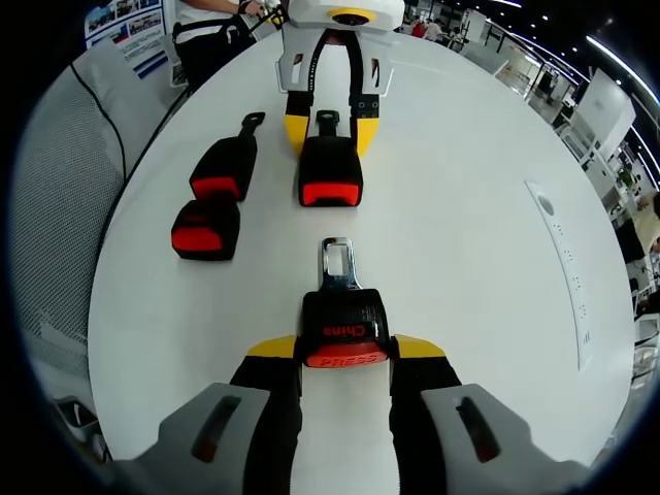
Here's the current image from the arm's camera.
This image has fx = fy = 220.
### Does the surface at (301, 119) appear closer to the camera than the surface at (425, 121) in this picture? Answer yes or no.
Yes

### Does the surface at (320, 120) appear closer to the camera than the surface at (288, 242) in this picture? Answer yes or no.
No

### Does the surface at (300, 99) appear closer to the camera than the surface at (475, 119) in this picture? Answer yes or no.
Yes

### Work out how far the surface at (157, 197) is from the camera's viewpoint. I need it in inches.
6.9

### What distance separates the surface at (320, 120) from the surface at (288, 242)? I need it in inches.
6.4

